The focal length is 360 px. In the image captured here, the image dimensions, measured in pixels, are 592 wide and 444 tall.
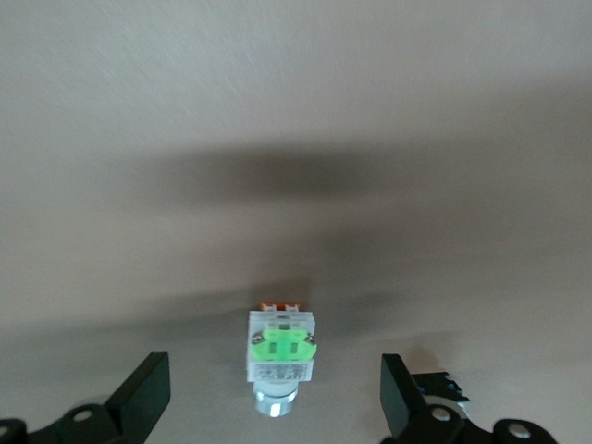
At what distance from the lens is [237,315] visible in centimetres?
21.7

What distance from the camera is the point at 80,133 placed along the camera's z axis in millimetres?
173

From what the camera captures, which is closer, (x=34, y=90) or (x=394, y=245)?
(x=34, y=90)

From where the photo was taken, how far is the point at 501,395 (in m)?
0.274

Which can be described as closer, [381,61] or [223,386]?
[381,61]

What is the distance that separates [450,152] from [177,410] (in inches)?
9.24

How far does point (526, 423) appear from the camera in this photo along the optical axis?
0.318 feet

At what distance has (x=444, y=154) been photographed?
7.98 inches

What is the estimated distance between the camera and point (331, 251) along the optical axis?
213mm

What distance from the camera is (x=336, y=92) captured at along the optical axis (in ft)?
0.601

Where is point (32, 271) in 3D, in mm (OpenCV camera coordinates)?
(-143, 24, 191)

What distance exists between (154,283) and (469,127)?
0.198m

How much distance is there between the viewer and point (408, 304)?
0.765 feet

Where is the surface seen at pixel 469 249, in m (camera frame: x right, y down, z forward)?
(0.108, 0.015, 0.226)

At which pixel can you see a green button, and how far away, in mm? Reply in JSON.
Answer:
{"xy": [279, 355], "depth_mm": 202}

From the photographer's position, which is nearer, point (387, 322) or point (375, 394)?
point (387, 322)

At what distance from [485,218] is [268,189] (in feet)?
0.442

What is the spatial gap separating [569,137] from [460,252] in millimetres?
92
